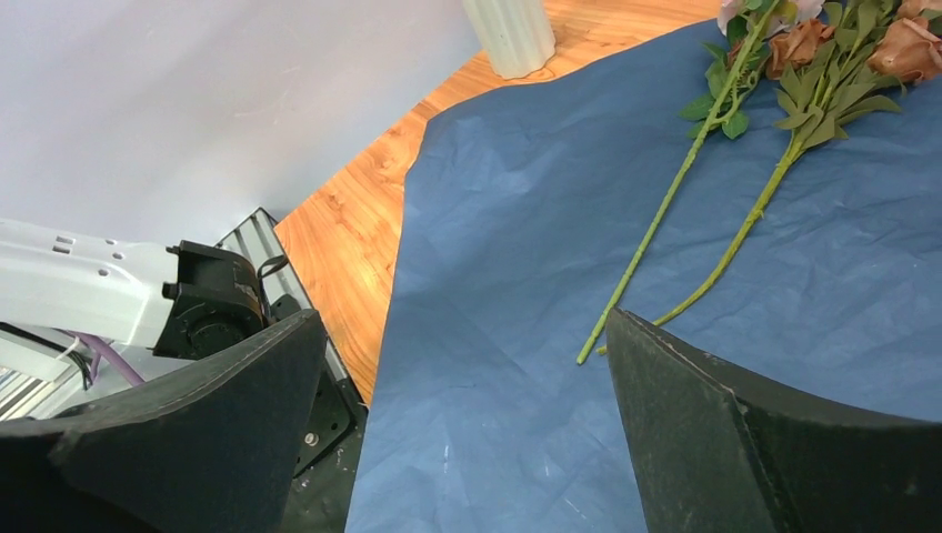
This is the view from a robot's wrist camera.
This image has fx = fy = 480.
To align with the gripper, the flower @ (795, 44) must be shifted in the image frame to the left.
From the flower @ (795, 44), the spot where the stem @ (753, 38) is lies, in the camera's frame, 1 centimetre to the left, 2 centimetres up and 3 centimetres forward.
